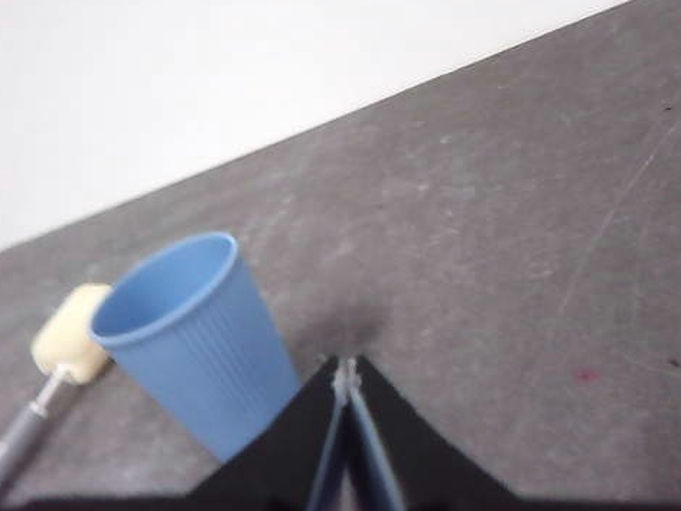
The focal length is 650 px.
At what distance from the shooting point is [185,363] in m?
0.293

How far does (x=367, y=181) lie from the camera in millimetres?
588

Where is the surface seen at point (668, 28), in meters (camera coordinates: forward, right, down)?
(0.566, 0.287, -0.199)

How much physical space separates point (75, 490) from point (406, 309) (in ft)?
0.745

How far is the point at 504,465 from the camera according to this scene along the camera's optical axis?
0.275 m

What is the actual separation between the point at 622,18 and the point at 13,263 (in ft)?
2.643

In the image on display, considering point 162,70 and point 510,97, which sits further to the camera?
point 162,70

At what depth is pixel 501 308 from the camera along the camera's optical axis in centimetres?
35.7

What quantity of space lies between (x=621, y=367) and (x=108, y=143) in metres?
0.738

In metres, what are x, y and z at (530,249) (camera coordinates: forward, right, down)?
(0.390, 0.114, -0.004)

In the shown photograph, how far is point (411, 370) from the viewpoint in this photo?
349 mm

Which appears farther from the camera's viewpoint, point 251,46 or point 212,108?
point 212,108

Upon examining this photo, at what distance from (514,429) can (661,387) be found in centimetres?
6.3

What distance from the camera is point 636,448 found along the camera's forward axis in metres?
0.253

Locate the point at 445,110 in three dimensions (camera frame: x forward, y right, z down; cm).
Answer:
(64.5, 10.4, -14.5)

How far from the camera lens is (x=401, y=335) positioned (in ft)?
1.238

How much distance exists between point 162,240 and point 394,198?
0.969ft

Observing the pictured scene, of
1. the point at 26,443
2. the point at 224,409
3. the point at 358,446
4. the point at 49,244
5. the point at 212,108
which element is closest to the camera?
the point at 358,446

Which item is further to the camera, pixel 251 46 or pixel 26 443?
pixel 251 46

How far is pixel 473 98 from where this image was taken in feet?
2.088

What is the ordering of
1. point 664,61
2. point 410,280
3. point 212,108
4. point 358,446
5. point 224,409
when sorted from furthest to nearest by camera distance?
point 212,108 > point 664,61 > point 410,280 > point 224,409 > point 358,446

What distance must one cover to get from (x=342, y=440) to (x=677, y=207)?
31.4 cm

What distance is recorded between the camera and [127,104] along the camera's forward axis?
81.9 cm
